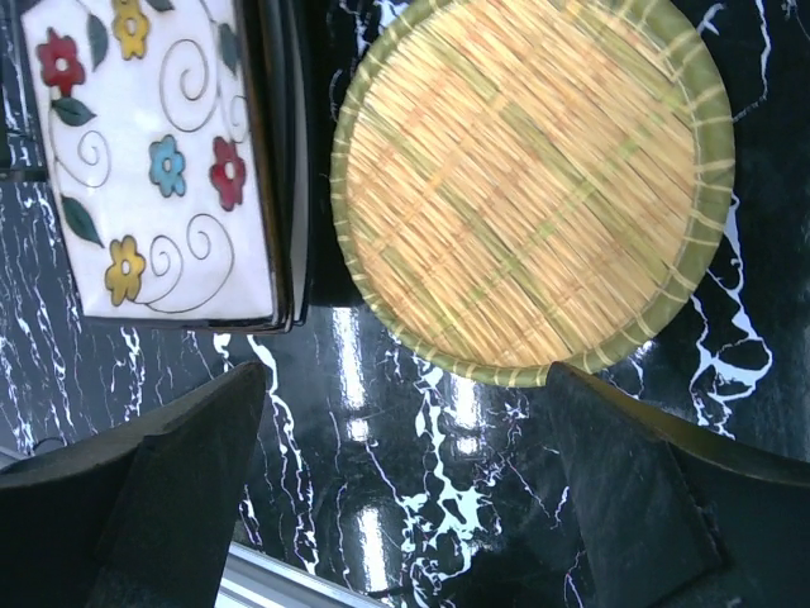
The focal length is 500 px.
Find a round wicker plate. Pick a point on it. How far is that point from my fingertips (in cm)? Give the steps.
Where the fingertips would meet: at (404, 374), depth ≈ 14.9 cm
Round wicker plate: at (533, 155), depth ≈ 21.5 cm
Ahead = object depth − fingertip depth = 21.5 − 14.9 = 6.6 cm
Right of the fingertips ≈ 5.6 cm
Down from the fingertips ≈ -8.6 cm
Distance = √(ahead² + right² + down²) = √(6.6² + 5.6² + (-8.6)²) = 12.2 cm
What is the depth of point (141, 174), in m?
0.302
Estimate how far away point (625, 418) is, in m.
0.096
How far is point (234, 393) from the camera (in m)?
0.125
